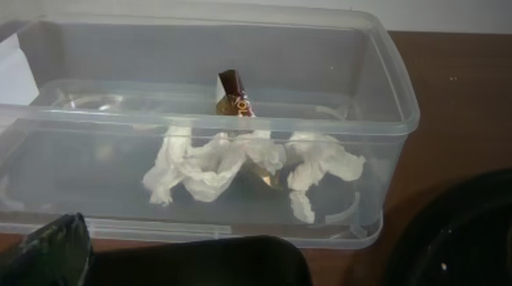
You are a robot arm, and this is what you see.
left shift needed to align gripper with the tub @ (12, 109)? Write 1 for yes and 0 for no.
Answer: 1
